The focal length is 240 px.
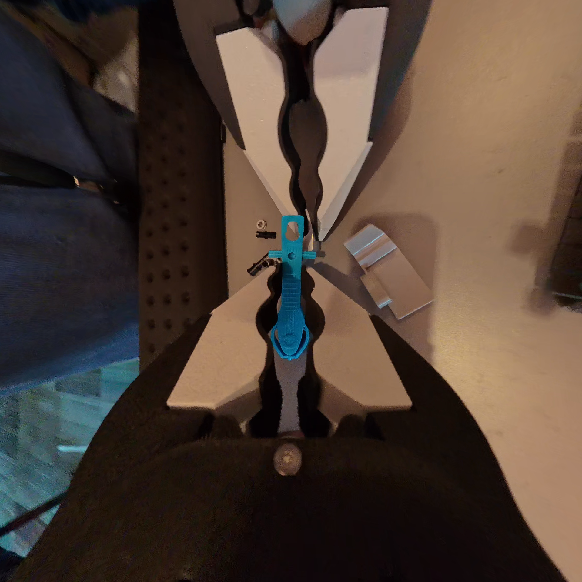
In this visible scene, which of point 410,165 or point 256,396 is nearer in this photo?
point 256,396

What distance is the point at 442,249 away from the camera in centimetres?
13.9

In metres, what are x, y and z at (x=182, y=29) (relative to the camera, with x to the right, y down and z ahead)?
(-0.042, -0.102, 0.095)

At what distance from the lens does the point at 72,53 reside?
205.2cm

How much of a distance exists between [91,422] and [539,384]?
10.012ft

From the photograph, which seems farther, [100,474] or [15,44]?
[15,44]

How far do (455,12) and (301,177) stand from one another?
124 millimetres

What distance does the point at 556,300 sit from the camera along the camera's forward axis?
0.117 m

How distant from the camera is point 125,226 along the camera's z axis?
22.8cm

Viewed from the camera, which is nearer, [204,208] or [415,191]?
[415,191]

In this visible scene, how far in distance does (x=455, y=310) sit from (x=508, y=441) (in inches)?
2.69

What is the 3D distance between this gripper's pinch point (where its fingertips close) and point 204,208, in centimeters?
10.4

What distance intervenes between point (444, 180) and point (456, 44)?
79 mm

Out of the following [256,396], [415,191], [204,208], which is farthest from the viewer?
[204,208]

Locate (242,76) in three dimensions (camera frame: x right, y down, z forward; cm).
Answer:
(-2.0, -8.9, 10.2)

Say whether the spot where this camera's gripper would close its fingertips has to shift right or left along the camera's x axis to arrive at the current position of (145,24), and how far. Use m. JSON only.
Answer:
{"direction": "left", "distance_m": 0.149}

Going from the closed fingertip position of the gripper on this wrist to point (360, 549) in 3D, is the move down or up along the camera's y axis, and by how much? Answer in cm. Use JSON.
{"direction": "down", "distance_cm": 5.6}

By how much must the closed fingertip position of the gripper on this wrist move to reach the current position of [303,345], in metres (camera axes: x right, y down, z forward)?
(0.008, 0.050, 0.006)

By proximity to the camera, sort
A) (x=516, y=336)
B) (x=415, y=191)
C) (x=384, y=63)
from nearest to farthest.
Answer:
1. (x=384, y=63)
2. (x=516, y=336)
3. (x=415, y=191)

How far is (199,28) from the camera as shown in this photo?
0.094 metres

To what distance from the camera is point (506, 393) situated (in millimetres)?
124

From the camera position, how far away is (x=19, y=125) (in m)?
0.171

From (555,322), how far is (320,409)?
0.126 metres

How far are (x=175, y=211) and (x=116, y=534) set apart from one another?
0.217m

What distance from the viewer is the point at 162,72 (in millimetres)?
231

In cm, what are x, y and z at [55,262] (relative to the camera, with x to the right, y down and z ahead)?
(-17.9, -2.2, 18.6)

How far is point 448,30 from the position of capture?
14.3 cm
